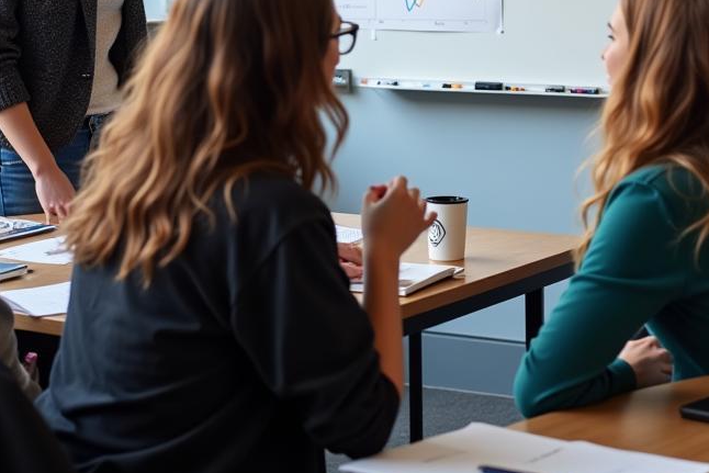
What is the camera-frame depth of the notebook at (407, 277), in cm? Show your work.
Edges: (350, 289), (461, 270)
Actual size parallel to the image plane ≈ 18.0 cm
Size in pixels = √((461 − 350)² + (289 − 270)²) = 113 px
Focal length ≈ 1510 px
Depth = focal length × actual size ÷ size in pixels = 1510 × 18.0 ÷ 113 = 240.5 cm
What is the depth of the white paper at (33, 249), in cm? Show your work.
Edges: (0, 253), (70, 253)
Actual size parallel to the image plane ≈ 13.0 cm
Size in pixels = 70 − 0 = 70 px
Depth = focal length × actual size ÷ size in pixels = 1510 × 13.0 ÷ 70 = 280.4 cm
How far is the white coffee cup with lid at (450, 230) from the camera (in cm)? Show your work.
Edges: (448, 195), (445, 264)
Actual size parallel to the image plane ≈ 11.6 cm
Size in pixels = √((448 − 445)² + (264 − 195)²) = 69 px
Depth = focal length × actual size ÷ size in pixels = 1510 × 11.6 ÷ 69 = 253.9 cm
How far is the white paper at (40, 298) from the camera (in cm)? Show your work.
Edges: (2, 297), (70, 287)
Actual size parallel to the image plane ≈ 10.4 cm
Size in pixels = √((70 − 2)² + (297 − 287)²) = 69 px
Depth = focal length × actual size ÷ size in pixels = 1510 × 10.4 ÷ 69 = 227.6 cm
